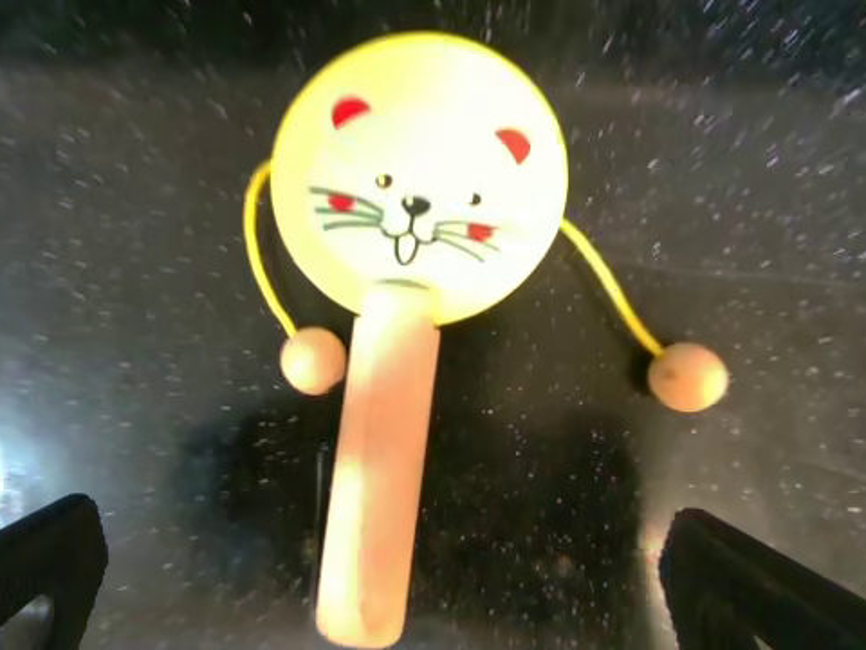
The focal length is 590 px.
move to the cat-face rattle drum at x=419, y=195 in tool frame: Right 0.5 cm; up 4.8 cm; forward 2.2 cm.
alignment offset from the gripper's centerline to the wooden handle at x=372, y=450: Left 0.2 cm; up 1.2 cm.
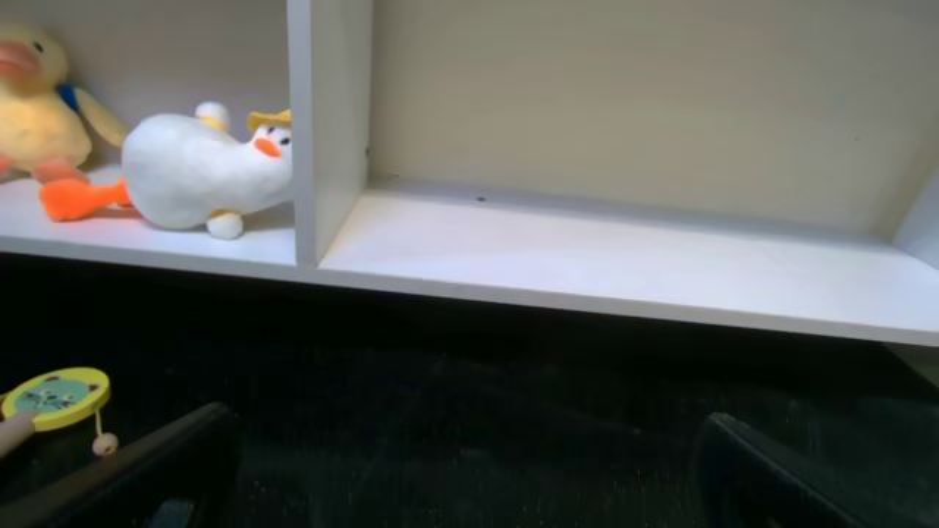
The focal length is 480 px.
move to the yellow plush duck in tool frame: Left 33.0 cm; up 1.8 cm; forward 29.9 cm.
